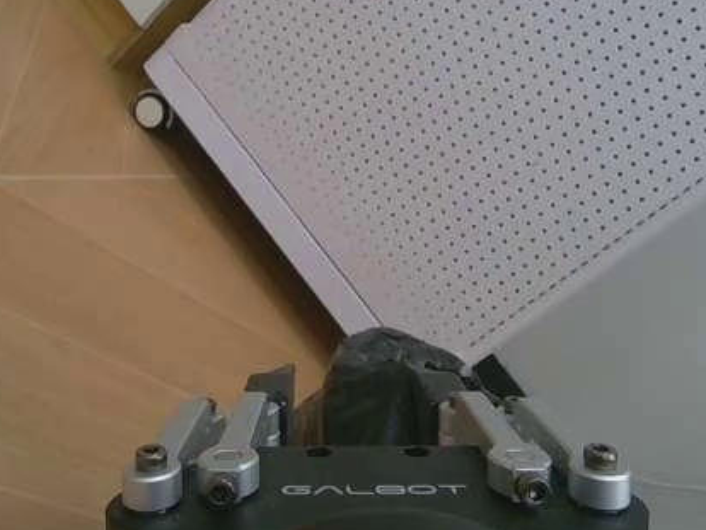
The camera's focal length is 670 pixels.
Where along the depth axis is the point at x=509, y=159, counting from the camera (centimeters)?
73.8 cm
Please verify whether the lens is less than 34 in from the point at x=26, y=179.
yes
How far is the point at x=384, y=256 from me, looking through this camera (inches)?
31.2 in
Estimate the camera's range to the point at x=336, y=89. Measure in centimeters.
78.2 cm
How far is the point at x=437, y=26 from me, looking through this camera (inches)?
29.2 in
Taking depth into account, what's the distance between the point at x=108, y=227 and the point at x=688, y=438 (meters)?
1.065 m
